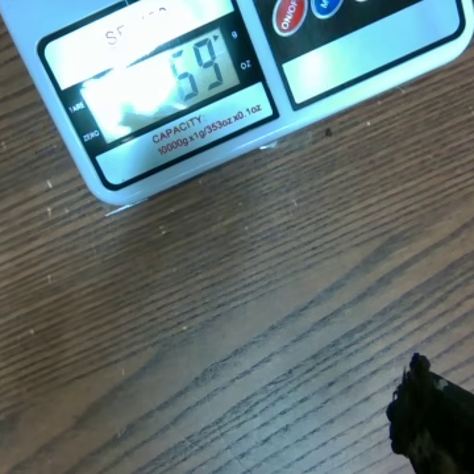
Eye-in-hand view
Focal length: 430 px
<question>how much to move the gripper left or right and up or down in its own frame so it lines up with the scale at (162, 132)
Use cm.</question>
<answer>Move the gripper 1.4 cm left and 3.9 cm up.</answer>
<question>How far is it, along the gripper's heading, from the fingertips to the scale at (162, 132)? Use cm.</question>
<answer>8.3 cm more.</answer>
